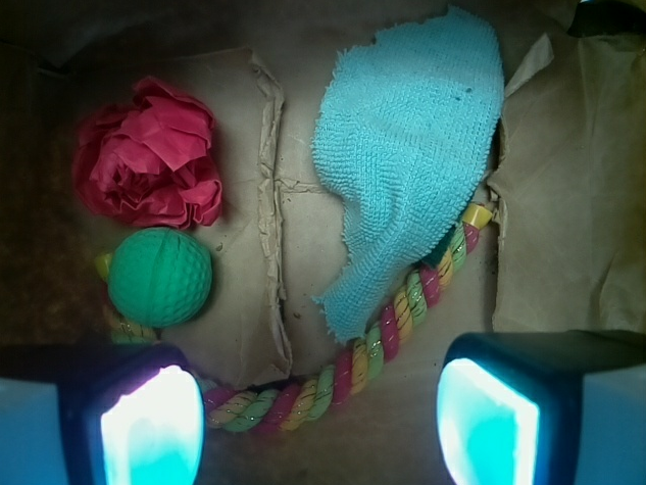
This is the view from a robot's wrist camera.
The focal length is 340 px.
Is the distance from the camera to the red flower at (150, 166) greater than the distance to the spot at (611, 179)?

no

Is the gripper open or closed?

Open

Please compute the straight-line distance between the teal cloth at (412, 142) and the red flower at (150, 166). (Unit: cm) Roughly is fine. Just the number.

9

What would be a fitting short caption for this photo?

Colourful odds and ends on brown paper

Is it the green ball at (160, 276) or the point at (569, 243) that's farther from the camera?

point at (569, 243)

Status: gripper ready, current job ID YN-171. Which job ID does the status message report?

YN-171

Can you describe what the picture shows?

Seen between two gripper fingers, a crumpled red paper-like flower, a dimpled green ball, a light blue cloth and a multicoloured twisted rope lie on creased brown paper.

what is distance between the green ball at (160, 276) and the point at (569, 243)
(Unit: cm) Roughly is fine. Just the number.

19

